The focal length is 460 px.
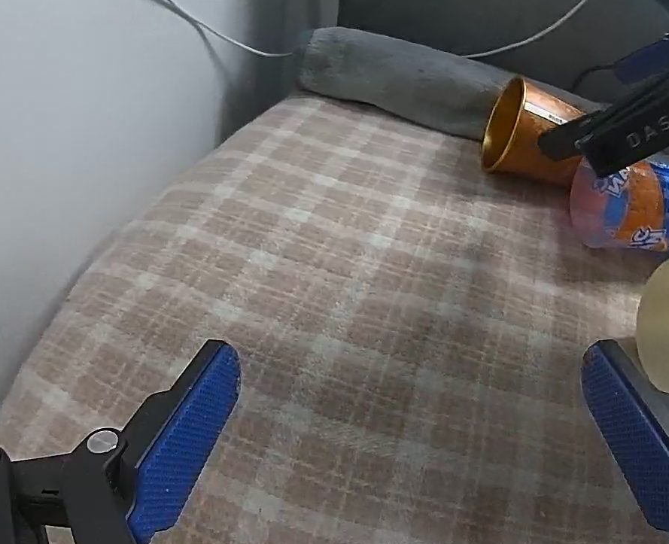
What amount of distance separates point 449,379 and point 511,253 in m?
0.097

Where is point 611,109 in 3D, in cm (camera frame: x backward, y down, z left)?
(-16.7, -7.0, -12.0)

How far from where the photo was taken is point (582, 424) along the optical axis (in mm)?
181

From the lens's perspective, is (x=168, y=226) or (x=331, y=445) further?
(x=168, y=226)

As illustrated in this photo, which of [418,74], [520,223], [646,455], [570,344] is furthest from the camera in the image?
[418,74]

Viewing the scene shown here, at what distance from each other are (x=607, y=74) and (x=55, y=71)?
1.293ft

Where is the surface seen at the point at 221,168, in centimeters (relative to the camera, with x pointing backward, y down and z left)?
(-28.7, -6.4, 7.4)

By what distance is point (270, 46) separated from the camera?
0.399 meters

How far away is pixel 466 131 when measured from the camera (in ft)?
1.092

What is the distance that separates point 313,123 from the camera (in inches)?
13.05

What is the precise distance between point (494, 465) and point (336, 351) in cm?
8.3

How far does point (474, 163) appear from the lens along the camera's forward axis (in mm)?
316

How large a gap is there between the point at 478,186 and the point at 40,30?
283 mm

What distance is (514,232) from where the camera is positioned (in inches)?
10.57

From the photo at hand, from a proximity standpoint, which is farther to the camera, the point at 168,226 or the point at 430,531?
the point at 168,226

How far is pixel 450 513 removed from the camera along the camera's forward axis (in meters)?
0.154

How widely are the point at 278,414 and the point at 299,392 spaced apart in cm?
1.4

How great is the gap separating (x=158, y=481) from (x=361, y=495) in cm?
10.3

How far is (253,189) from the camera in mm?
275

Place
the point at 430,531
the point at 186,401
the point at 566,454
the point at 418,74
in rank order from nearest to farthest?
the point at 186,401 → the point at 430,531 → the point at 566,454 → the point at 418,74

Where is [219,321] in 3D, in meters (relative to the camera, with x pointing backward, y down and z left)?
(-0.208, 0.023, 0.053)

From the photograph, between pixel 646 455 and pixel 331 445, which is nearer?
pixel 646 455

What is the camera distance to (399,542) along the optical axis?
146 millimetres
